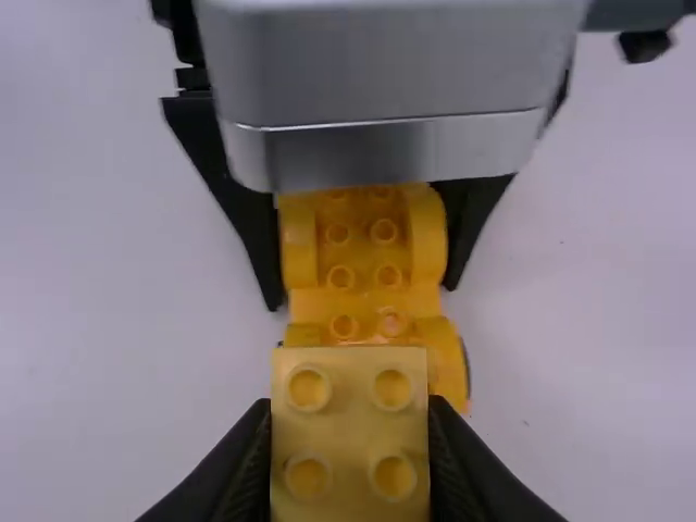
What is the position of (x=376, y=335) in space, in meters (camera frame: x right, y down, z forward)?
(0.009, 0.023, 0.141)

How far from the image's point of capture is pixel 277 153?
0.053 m

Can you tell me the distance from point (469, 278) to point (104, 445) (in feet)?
0.480

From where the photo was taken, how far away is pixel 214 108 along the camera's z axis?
0.340 feet

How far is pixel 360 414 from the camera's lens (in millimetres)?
88

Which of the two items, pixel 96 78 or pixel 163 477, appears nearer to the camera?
pixel 163 477

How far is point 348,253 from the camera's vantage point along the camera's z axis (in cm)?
14.9

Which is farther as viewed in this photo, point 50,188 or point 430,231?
point 50,188

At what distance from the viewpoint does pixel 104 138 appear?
18.3 centimetres

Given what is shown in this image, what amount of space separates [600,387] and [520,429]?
36mm

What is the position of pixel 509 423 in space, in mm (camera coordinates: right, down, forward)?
(58, 57, 155)

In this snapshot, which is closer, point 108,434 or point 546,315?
point 108,434

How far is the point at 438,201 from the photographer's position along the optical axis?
14.7cm

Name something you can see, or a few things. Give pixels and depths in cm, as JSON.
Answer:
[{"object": "block", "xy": [350, 436], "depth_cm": 8.7}]

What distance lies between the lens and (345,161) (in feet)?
0.179

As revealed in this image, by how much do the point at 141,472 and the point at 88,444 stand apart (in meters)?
0.021

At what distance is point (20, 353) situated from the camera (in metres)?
0.154
